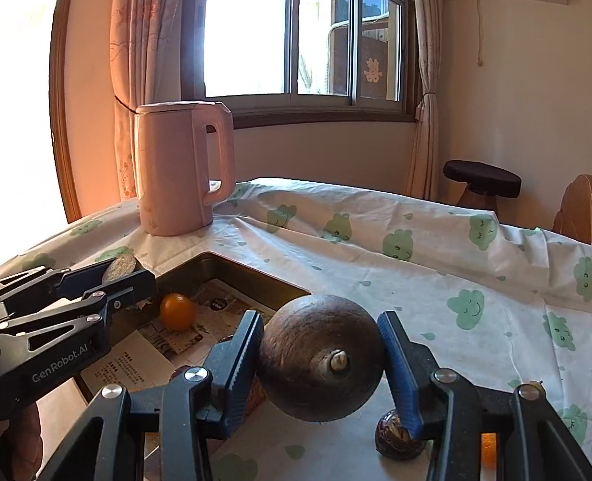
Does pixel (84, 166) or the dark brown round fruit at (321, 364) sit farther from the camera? pixel (84, 166)
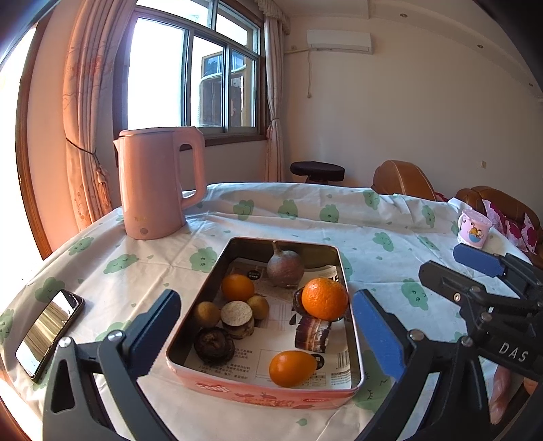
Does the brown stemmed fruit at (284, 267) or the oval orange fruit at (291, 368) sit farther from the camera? the brown stemmed fruit
